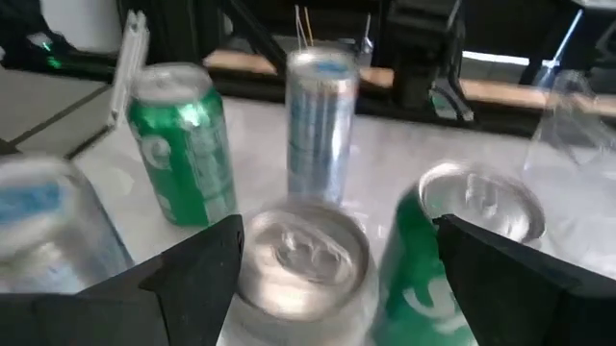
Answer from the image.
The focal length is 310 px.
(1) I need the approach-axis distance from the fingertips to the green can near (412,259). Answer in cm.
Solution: 1.8 cm
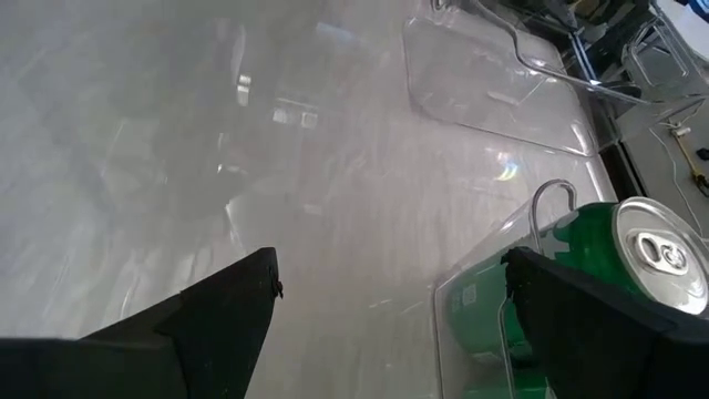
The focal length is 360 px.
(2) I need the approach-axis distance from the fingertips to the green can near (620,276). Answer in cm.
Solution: 2.3 cm
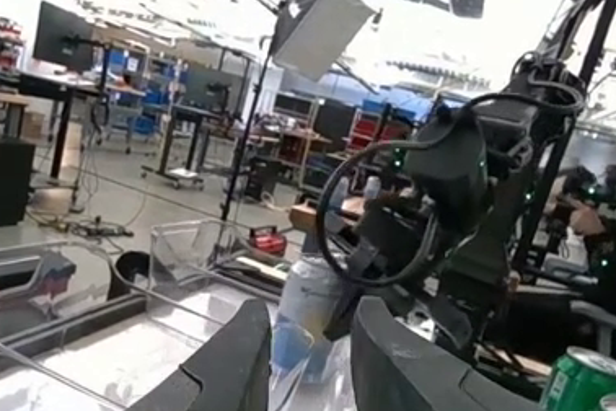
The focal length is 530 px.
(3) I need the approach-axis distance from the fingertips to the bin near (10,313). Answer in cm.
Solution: 31.7 cm
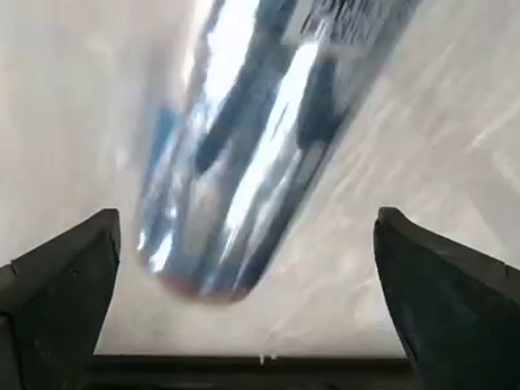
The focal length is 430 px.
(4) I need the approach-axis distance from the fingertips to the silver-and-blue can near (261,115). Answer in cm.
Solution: 6.1 cm
